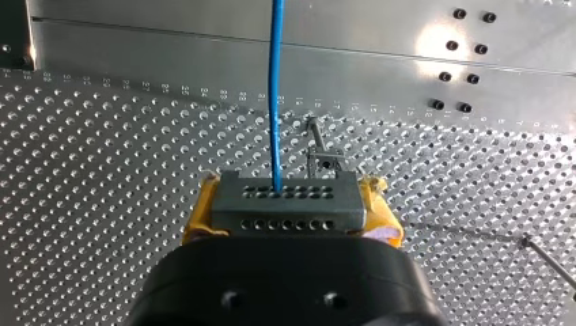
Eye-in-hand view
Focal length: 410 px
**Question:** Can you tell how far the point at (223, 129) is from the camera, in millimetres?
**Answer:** Depth: 466 mm.

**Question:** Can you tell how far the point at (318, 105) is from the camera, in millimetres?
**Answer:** Depth: 456 mm.

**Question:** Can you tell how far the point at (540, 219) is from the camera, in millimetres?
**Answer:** Depth: 515 mm.

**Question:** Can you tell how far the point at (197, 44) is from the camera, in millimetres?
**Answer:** Depth: 430 mm.

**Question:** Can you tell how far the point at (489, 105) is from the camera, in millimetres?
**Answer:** Depth: 458 mm.

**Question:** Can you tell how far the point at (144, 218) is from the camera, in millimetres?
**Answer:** Depth: 490 mm.

